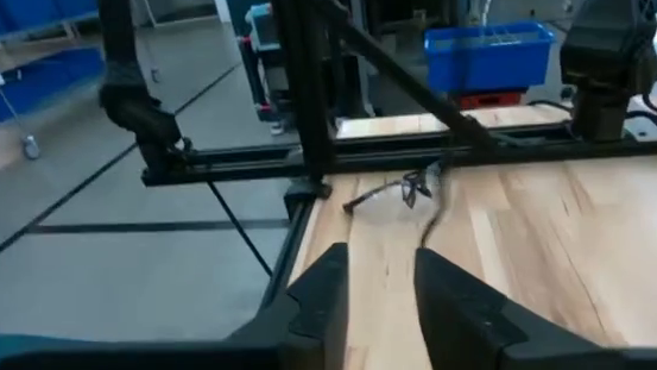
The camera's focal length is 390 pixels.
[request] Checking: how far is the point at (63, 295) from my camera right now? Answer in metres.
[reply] 1.57
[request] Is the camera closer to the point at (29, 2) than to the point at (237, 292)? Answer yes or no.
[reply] No.
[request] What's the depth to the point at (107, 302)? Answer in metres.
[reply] 1.49
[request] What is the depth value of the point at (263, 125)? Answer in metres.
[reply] 2.69
